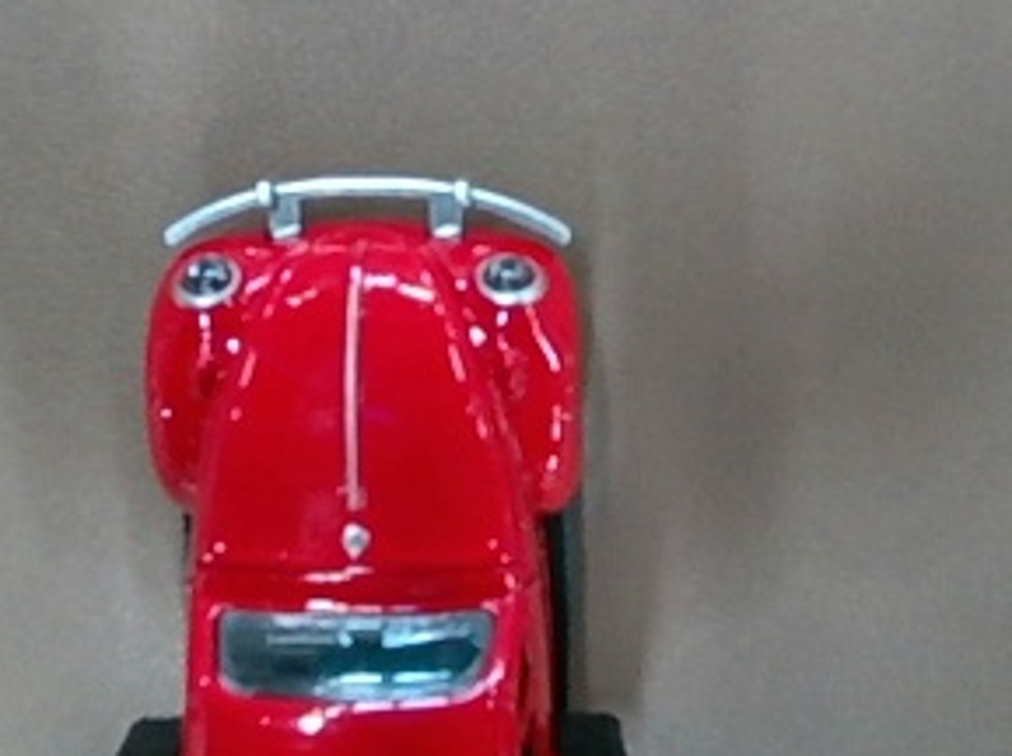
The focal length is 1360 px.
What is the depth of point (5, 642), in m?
0.166
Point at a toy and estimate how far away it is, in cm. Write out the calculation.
Location: (355, 649)
Edge pixels: (190, 637), (562, 637)
Apparent size = 562 - 190 = 372 px
Real size ≈ 3.8 cm
Depth = focal length × real size / apparent size = 1360 × 3.8 / 372 = 13.9 cm
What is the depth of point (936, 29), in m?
0.148
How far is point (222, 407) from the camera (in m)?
0.134
